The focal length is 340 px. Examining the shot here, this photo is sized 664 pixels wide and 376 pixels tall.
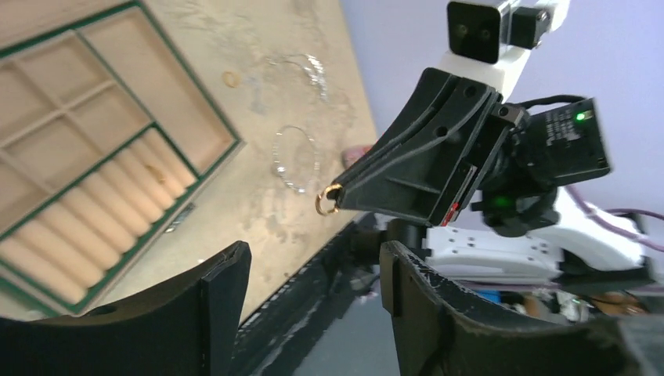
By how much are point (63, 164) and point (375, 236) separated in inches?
18.15

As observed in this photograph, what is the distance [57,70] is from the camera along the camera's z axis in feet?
0.823

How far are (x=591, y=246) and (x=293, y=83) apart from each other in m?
0.477

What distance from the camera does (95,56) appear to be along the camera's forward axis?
26.6 cm

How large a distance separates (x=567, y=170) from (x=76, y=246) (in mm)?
370

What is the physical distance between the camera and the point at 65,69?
25.5cm

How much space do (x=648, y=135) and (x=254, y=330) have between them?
727 mm

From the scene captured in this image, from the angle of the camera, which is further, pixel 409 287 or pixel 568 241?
pixel 568 241

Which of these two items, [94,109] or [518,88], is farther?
[518,88]

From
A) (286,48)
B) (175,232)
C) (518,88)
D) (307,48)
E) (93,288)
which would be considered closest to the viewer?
(93,288)

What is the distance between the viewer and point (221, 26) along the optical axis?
1.466 ft

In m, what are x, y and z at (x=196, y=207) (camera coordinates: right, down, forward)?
(-0.162, 0.019, 0.386)

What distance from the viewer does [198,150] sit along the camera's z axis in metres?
0.348

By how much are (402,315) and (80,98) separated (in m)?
0.287

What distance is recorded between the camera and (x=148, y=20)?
30.5cm

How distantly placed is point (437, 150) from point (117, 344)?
0.686 ft

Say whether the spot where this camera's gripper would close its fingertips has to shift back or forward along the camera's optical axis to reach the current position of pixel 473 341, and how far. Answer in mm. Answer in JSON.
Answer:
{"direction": "back", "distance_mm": 90}

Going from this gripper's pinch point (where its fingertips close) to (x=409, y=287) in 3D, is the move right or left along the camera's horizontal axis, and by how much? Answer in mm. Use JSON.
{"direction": "right", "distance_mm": 30}

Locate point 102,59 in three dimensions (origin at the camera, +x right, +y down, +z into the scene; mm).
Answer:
(-190, -107, 269)

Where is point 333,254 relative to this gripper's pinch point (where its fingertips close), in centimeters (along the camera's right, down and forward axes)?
(0.1, 8.4, 43.1)

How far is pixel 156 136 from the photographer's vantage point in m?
0.299

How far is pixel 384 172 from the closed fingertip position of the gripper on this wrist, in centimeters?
7.9

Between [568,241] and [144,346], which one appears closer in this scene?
[144,346]

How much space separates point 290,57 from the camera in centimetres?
56.0

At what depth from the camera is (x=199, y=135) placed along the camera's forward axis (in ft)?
1.156

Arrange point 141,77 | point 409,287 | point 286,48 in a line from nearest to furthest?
point 409,287 → point 141,77 → point 286,48

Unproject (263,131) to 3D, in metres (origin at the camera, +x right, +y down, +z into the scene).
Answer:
(-0.107, -0.086, 0.489)
